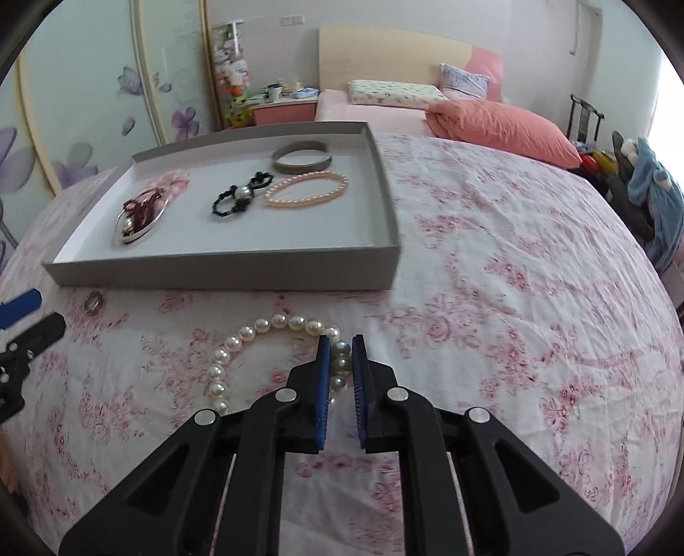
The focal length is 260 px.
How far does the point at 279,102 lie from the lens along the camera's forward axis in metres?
1.489

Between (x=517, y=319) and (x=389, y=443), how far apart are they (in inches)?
4.88

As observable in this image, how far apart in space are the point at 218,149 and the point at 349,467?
1.074ft

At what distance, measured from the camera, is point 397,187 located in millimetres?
224

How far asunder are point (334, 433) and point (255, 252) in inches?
3.61

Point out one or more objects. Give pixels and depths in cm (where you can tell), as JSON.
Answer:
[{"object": "white pearl bracelet", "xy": [274, 357]}, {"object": "grey tray", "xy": [222, 267], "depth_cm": 13.1}, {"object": "pink bead bracelet", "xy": [307, 189]}, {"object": "silver ring", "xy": [93, 302]}]

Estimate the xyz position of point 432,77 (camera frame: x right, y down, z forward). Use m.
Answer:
(0.699, -1.536, 1.499)

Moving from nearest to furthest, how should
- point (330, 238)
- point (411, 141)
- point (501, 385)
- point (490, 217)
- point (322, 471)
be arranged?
point (322, 471) < point (501, 385) < point (330, 238) < point (490, 217) < point (411, 141)

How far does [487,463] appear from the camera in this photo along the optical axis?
0.139 ft

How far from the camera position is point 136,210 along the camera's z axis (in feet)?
0.608

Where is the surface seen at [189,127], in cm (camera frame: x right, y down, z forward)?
(-105.5, -104.1, 138.8)

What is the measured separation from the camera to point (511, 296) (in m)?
0.148

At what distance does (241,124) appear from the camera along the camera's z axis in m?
1.684

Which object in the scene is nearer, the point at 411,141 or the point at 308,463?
the point at 308,463

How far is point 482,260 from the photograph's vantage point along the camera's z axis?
167 mm

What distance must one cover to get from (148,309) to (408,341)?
0.163 metres

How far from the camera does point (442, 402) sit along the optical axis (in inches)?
4.30

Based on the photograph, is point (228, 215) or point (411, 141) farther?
point (411, 141)
